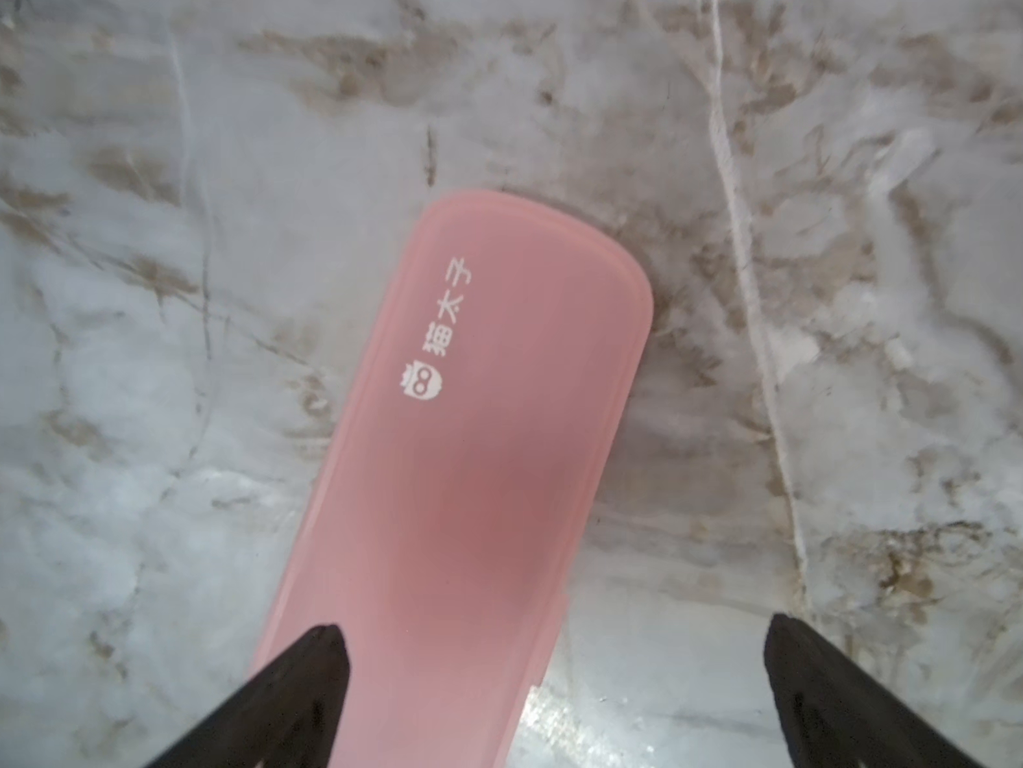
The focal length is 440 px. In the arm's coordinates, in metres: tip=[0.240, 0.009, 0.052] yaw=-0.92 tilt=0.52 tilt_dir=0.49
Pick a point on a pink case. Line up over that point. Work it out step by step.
Pink case: at (458, 480)
Going straight down, the gripper lands at: (544, 569)
Error right in the image ≈ -0.028 m
Error up in the image ≈ 0.028 m
Image right, in the arm's axes = (cos(yaw), sin(yaw)) = (cos(-0.92), sin(-0.92)) = (0.606, -0.796)
Image up, in the arm's axes = (-sin(yaw), cos(yaw)) = (0.796, 0.606)
Move = error right × image right + error up × image up = -0.028 × (0.606, -0.796) + 0.028 × (0.796, 0.606) = (0.005, 0.039) m
Goal = tip + move = (0.240, 0.009) + (0.005, 0.039) = (0.245, 0.048) m
Distance to move = √(0.005² + 0.039²) = 0.039 m
Lined up to begin with (within 0.02 m)? 0.039 ≥ 0.02, so no
